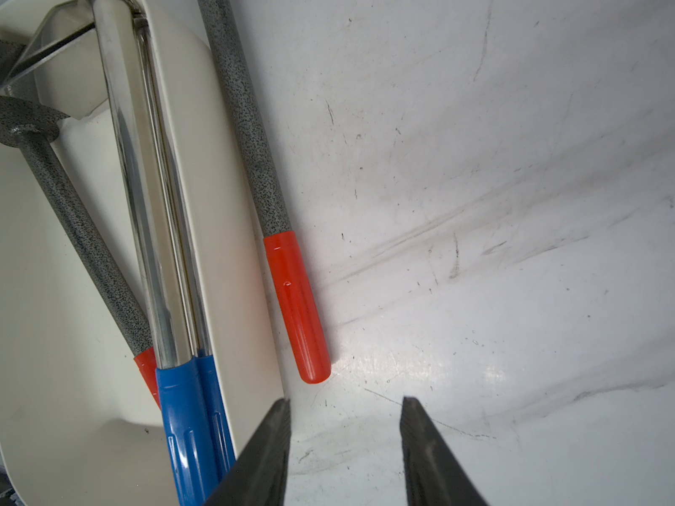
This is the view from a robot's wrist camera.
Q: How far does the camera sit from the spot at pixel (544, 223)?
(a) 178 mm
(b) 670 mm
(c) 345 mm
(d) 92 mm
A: a
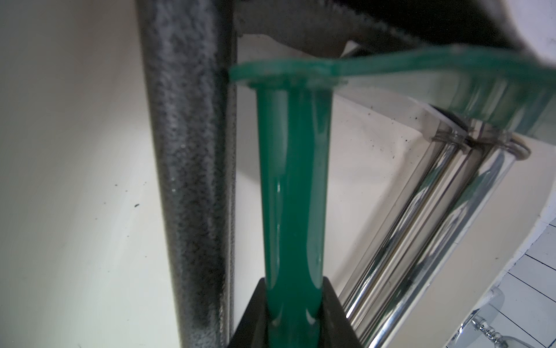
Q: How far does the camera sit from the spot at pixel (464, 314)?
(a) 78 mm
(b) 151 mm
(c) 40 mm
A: b
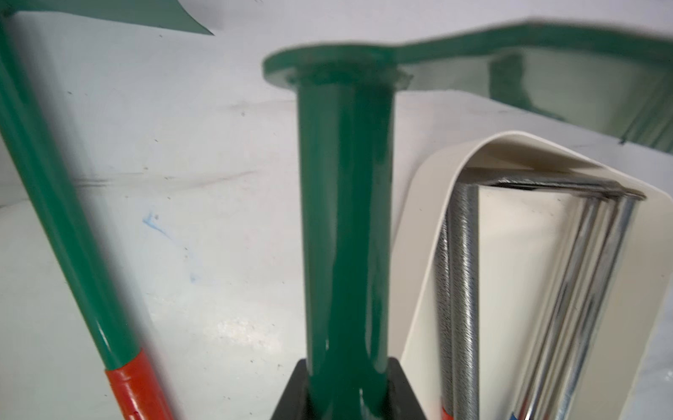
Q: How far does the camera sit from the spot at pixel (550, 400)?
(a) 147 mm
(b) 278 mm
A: b
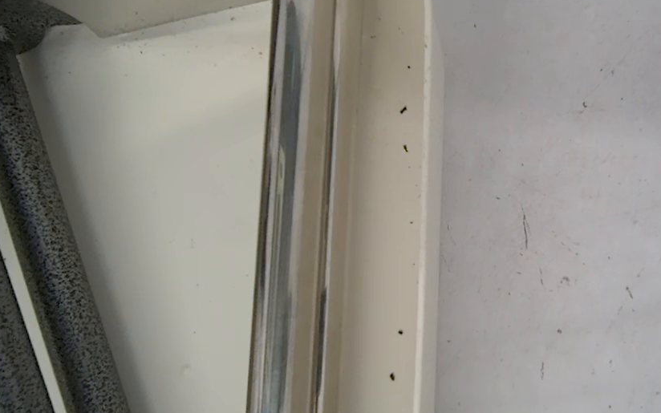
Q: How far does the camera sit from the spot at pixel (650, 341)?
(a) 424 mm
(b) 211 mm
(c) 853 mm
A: b
